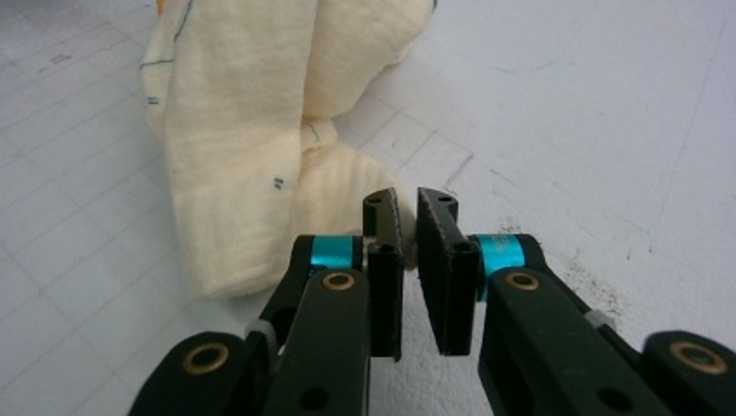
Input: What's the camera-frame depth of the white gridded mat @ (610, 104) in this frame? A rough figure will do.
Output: About 19 centimetres.
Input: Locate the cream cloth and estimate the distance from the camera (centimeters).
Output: (252, 146), 10 centimetres
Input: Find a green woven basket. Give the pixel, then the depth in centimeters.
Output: Can't see any green woven basket.
